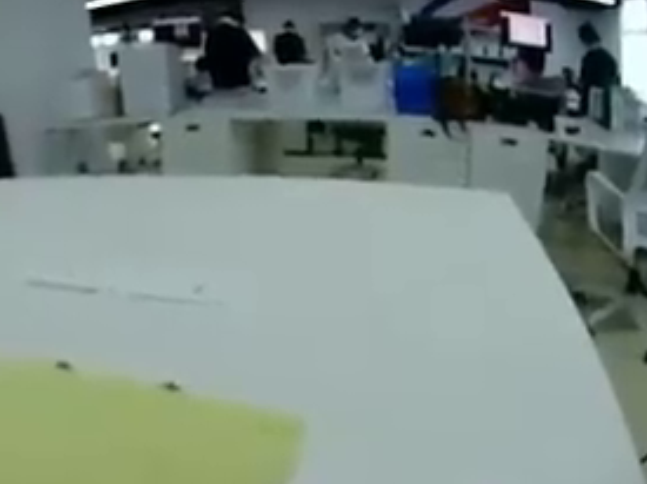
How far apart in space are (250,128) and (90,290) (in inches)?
89.79

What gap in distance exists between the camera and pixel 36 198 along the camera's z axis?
1.054 meters

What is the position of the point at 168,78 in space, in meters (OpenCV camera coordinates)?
(-0.781, -0.897, 2.499)

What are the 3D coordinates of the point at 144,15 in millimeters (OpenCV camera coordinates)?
(-2227, -3223, 6117)

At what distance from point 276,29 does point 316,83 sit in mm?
5012

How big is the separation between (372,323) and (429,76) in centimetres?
209.8

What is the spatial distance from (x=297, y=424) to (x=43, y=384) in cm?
24.0

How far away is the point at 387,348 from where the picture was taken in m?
0.496

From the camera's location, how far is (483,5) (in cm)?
649.6

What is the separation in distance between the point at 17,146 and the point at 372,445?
3119 millimetres

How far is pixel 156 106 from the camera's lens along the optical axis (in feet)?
8.335

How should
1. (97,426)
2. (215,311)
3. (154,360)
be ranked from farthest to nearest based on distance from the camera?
(215,311), (154,360), (97,426)

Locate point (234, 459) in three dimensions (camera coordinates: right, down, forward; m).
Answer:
(-0.059, 0.158, 0.335)

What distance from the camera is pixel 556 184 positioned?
15.193 feet

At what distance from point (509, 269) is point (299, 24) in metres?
6.900

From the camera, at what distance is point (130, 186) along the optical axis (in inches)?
43.75

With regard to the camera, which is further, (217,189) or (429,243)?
(217,189)

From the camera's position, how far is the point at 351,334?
520 mm

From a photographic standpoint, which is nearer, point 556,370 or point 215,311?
point 556,370

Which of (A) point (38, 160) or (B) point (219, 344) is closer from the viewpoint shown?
(B) point (219, 344)

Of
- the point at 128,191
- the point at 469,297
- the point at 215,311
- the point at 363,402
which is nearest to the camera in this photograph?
the point at 363,402

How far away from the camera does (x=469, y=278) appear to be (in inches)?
26.09

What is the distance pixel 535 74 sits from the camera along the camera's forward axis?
396.2 cm
